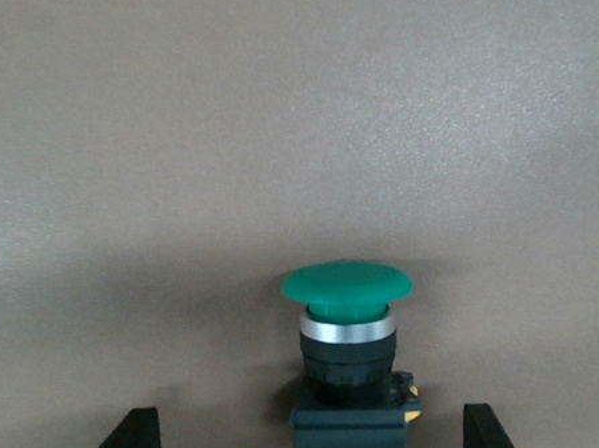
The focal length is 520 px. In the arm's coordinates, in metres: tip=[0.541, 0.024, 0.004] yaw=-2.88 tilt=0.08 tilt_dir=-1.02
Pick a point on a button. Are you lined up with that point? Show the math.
Button: at (346, 399)
Where the gripper would land: (311, 415)
Offset right in the image ≈ 0.012 m
Offset up in the image ≈ 0.009 m
Image right, in the arm's axes = (cos(yaw), sin(yaw)) = (cos(-2.88), sin(-2.88)) = (-0.966, -0.259)
Image up, in the arm's axes = (-sin(yaw), cos(yaw)) = (0.259, -0.966)
Move = offset right · image right + offset up · image up = 0.012 · (-0.966, -0.259) + 0.009 · (0.259, -0.966) = (-0.009, -0.012) m
New position = tip + move = (0.541, 0.024) + (-0.009, -0.012) = (0.532, 0.012) m
Distance to move = √((-0.009)² + (-0.012)²) = 0.015 m
Lined up (within 0.02 m)? 0.015 < 0.02, so yes
